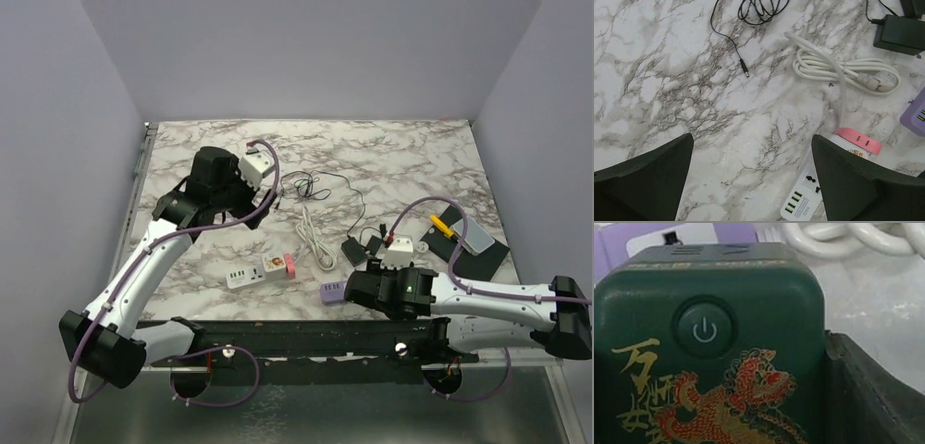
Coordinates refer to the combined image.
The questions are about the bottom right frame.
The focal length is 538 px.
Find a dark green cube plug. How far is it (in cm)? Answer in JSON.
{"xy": [708, 392], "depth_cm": 12.5}
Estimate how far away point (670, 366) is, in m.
0.124
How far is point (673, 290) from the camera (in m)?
0.122
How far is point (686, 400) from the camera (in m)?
0.125
